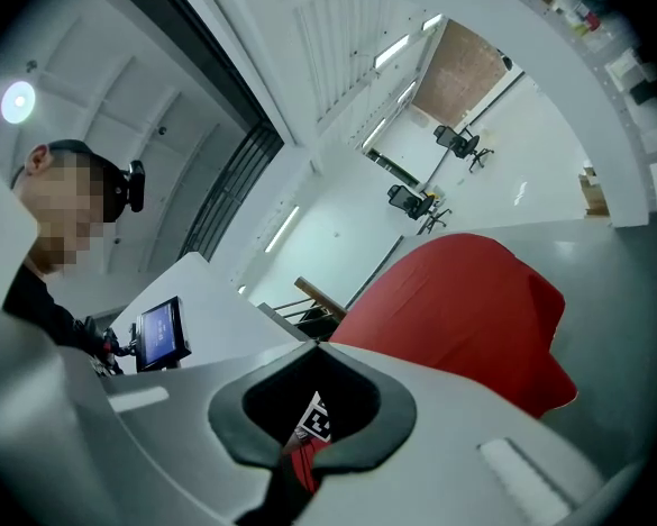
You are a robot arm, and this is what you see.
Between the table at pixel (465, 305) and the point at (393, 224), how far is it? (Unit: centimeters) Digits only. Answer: 358.6
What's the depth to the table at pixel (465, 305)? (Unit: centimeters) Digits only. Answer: 32.4
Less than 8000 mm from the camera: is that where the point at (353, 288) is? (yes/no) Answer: Yes.
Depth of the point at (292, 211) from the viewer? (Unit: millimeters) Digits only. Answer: 3143
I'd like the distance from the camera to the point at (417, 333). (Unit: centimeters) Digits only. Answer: 41.3
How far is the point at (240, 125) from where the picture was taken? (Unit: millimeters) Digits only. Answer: 3232
